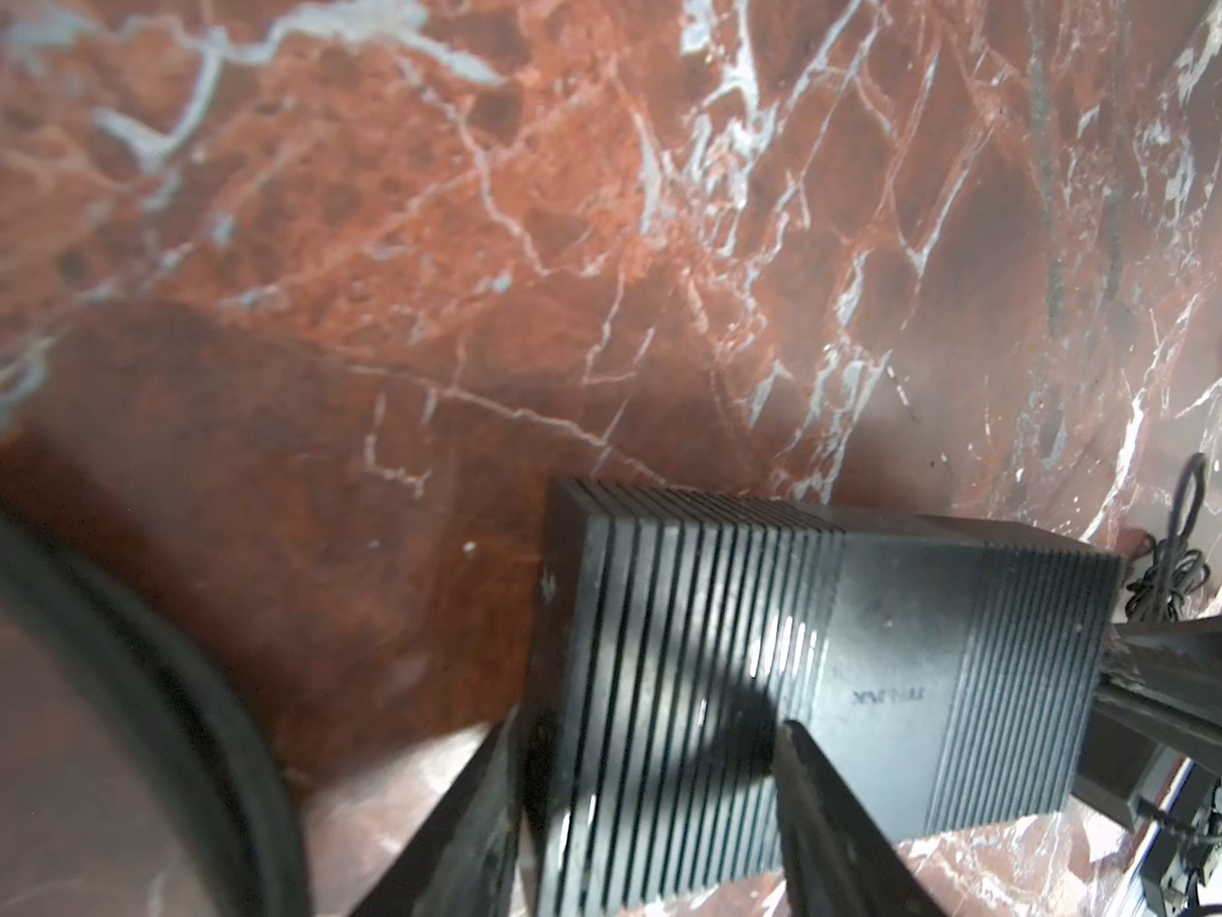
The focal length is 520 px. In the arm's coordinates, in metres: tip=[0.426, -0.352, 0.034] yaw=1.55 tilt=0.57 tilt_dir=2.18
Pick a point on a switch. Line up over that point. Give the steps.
Switch: pixel (833, 651)
Where the gripper would land: (645, 755)
Error right in the picture ≈ 0.034 m
Error up in the picture ≈ 0.016 m
Picture right, in the arm's axes = (cos(yaw), sin(yaw)) = (cos(1.55), sin(1.55)) = (0.021, 1.000)
Picture up, in the arm's axes = (-sin(yaw), cos(yaw)) = (-1.000, 0.021)
Move = error right * picture right + error up * picture up = 0.034 * (0.021, 1.000) + 0.016 * (-1.000, 0.021) = (-0.015, 0.034) m
New position = tip + move = (0.426, -0.352) + (-0.015, 0.034) = (0.411, -0.318) m
Distance to move = sqrt((-0.015)^2 + 0.034^2) = 0.037 m
Lined up before moving (within 0.02 m)? 0.037 >= 0.02, so no
